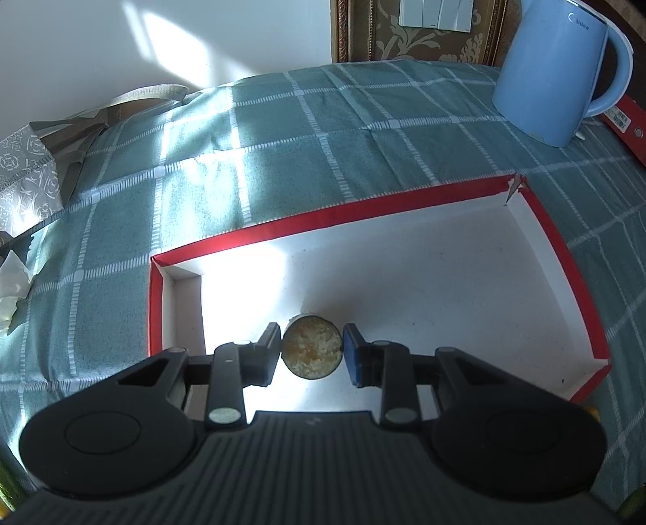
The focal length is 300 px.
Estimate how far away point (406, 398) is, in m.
0.067
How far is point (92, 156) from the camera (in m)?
0.321
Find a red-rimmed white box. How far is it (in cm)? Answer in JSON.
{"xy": [557, 246], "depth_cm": 19.0}
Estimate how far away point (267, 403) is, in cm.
17.2
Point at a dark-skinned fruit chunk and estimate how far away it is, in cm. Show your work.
Pixel: (312, 347)
Edge pixels: (309, 379), (314, 314)
Span in the image = √((314 - 309)² + (379 - 314)²) = 65 px
True span ≈ 3.3 cm
Depth = focal length · true span / span in the image = 300 · 3.3 / 65 = 15.2 cm
